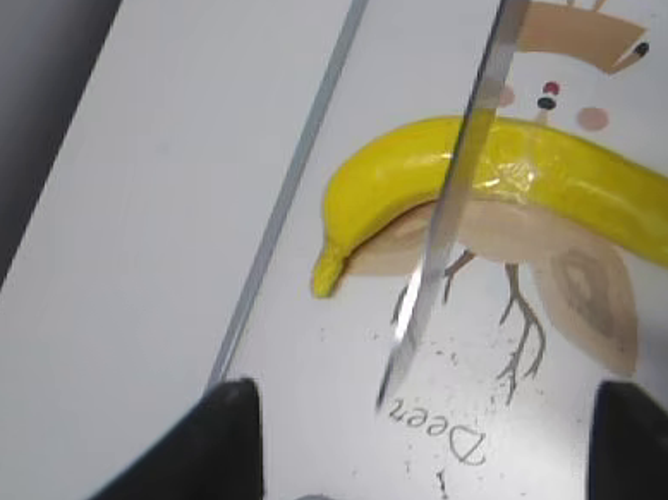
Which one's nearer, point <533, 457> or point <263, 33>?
Point <533, 457>.
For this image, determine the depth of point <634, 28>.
I'd say 35.1 cm.
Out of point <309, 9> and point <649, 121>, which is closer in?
Should be point <649, 121>.
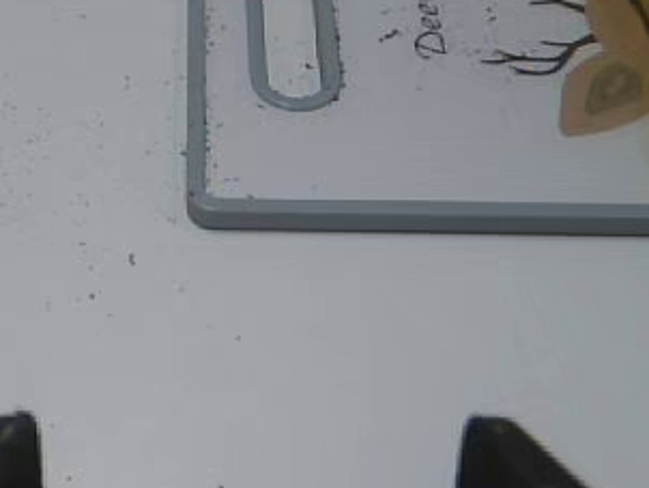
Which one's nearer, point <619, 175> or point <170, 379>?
Point <170, 379>.
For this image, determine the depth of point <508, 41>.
I'd say 48.4 cm.
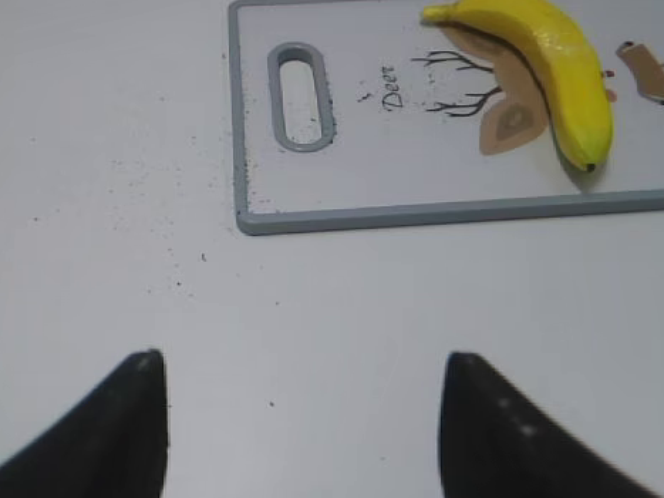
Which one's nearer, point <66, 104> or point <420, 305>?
Point <420, 305>.
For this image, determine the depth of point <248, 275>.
I'd say 39.4 cm.
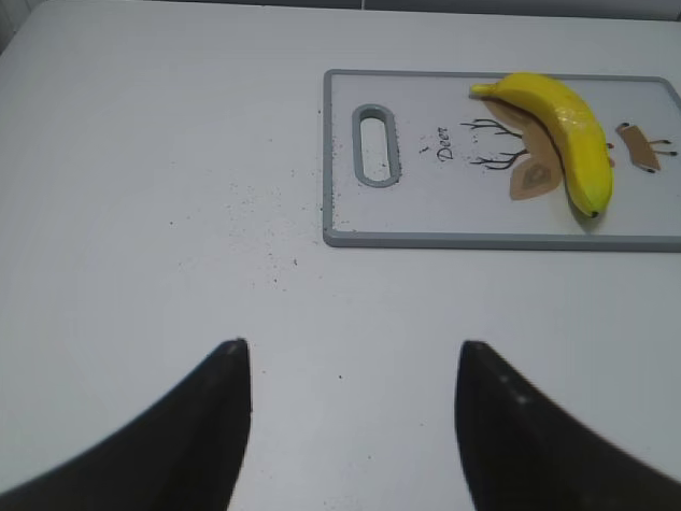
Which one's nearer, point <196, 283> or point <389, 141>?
Point <196, 283>.
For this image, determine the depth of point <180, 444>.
I'd say 7.8 cm.
